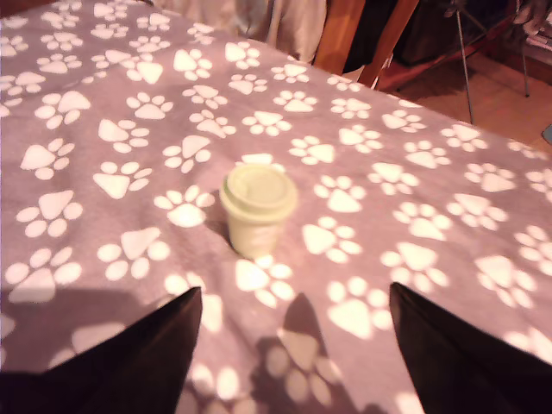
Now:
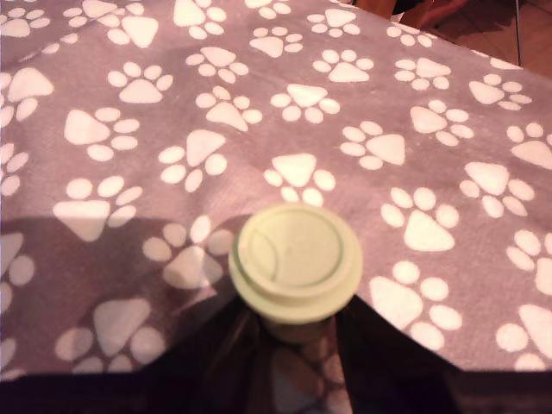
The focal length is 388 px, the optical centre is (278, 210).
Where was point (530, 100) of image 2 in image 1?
[424, 126]
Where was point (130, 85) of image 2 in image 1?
[142, 107]
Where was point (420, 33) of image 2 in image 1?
[351, 82]
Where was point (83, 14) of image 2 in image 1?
[106, 59]
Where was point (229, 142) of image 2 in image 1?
[212, 143]
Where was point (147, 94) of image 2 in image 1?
[154, 113]
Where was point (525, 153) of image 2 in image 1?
[415, 159]
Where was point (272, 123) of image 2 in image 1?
[242, 134]
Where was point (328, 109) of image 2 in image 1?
[282, 127]
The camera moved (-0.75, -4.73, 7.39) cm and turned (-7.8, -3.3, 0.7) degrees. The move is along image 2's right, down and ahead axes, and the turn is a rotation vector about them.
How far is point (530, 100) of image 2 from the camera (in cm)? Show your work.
Match in image 1: (424, 126)
Lens distortion: small
With the camera's turn undone = (424, 126) rotated by (7.8, 3.3, -0.7) degrees = (455, 64)
Disparity in x = 455 - 530 = -75 px
Pixels from centre = 455 - 278 = 177 px
Depth = (focal length × move right - pixels from centre × move ahead) / disparity = (388 × (-0.75) - 177 × 7.39) / (-75) = (-291 - 1308.03) / (-75) = -1599.03 / (-75) = 21.3 cm
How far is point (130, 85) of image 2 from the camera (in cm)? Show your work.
Match in image 1: (142, 107)
Lens distortion: small
With the camera's turn undone = (142, 107) rotated by (7.8, 3.3, -0.7) degrees = (159, 52)
Disparity in y = 52 - 85 = -33 px
Pixels from centre = 52 - 210 = -158 px
Depth = (focal length × move down - pixels from centre × move ahead) / disparity = (388 × (-4.73) - (-158) × 7.39) / (-33) = (-1835.24 - (-1167.62)) / (-33) = -667.62 / (-33) = 20.2 cm
